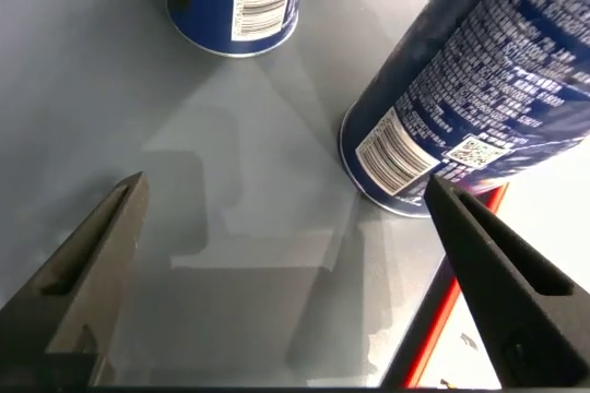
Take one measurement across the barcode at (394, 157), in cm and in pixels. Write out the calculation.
Real size ≈ 2.3 cm
Edges: (372, 131), (413, 180)
Size in pixels = √((413 − 372)² + (180 − 131)²) = 64 px
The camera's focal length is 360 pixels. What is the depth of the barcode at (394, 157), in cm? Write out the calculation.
Distance = focal length × real size / size in pixels = 360 × 2.3 / 64 = 12.9 cm
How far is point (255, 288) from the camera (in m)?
0.139
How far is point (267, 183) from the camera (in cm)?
15.4
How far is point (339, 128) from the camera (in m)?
0.166
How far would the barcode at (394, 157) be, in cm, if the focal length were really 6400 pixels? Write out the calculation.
Distance = focal length × real size / size in pixels = 6400 × 2.3 / 64 = 230.0 cm
